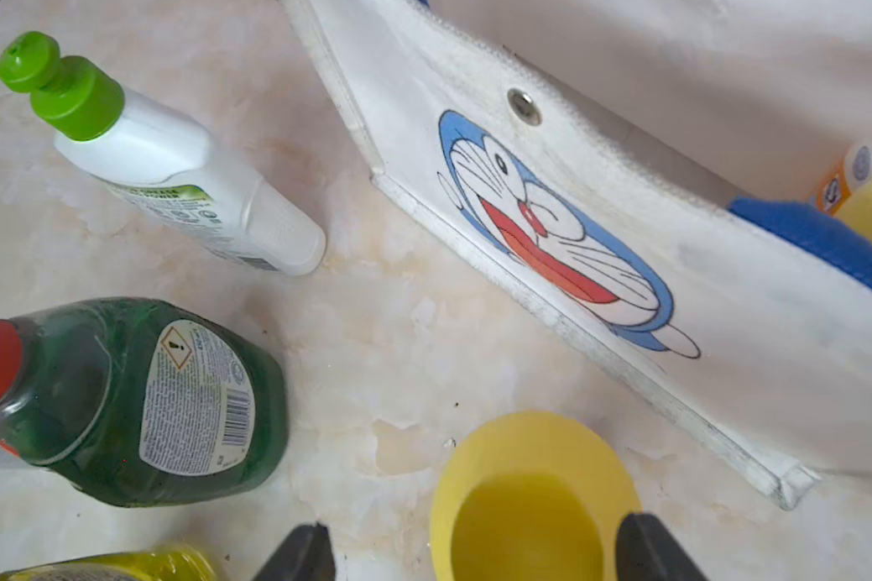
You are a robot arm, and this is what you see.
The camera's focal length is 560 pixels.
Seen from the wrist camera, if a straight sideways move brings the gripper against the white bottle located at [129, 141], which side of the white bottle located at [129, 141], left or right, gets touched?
right

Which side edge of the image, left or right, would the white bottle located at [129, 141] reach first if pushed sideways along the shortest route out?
left

